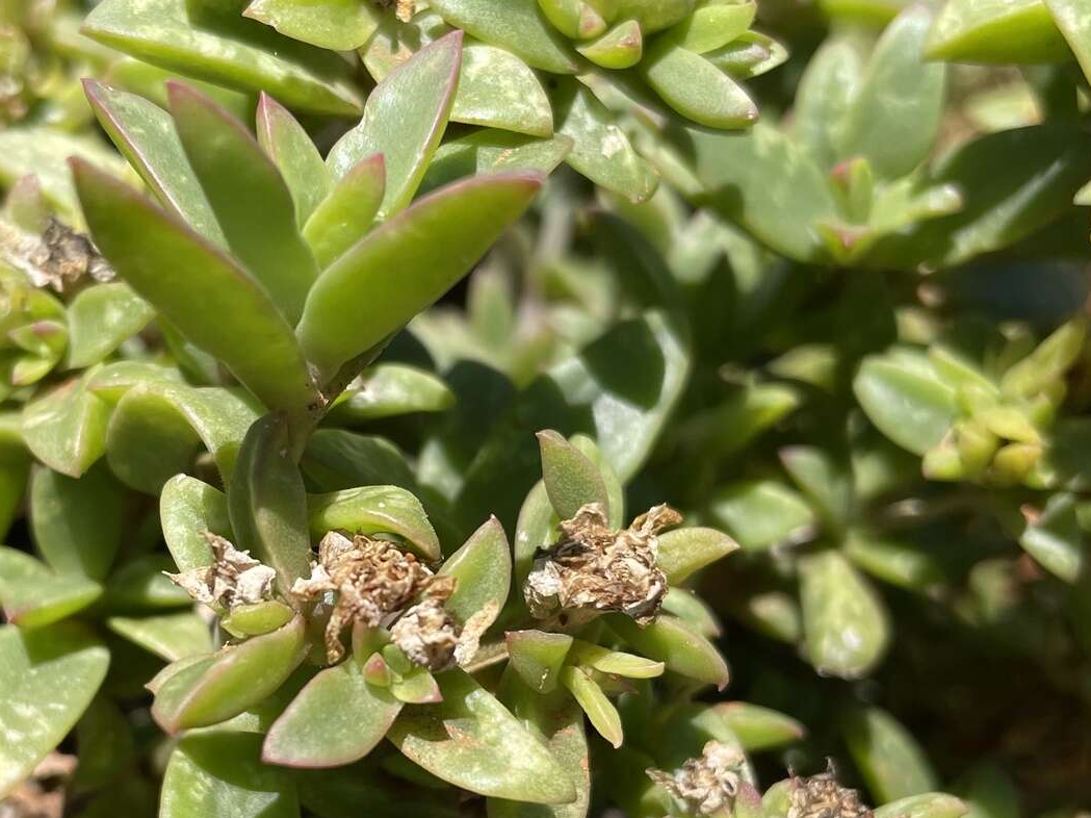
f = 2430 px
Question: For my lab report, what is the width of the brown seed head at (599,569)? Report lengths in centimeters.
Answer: 1.1

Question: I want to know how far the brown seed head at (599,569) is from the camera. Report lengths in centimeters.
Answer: 21.3

